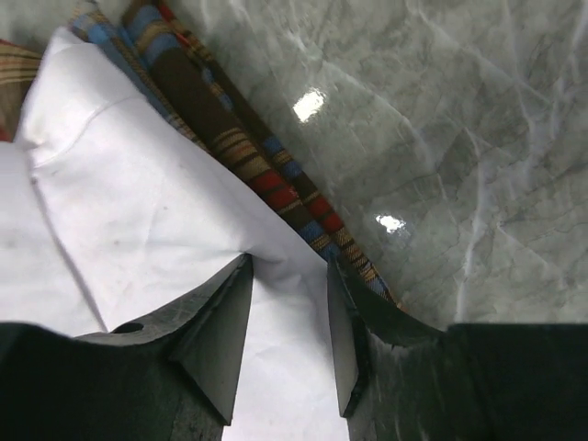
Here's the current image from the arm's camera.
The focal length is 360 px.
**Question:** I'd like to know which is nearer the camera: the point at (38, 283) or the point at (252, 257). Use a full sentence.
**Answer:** Of the two, the point at (38, 283) and the point at (252, 257), the one nearest the camera is the point at (252, 257).

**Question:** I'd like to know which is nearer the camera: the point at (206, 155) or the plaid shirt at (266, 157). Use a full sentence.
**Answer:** Of the two, the point at (206, 155) and the plaid shirt at (266, 157), the one nearest the camera is the point at (206, 155).

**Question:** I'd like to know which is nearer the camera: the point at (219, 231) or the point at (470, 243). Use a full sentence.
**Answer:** Of the two, the point at (219, 231) and the point at (470, 243), the one nearest the camera is the point at (219, 231).

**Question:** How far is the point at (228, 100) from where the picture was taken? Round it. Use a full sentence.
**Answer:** The point at (228, 100) lies at roughly 0.16 m from the camera.

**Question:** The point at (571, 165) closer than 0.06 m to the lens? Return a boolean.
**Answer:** False

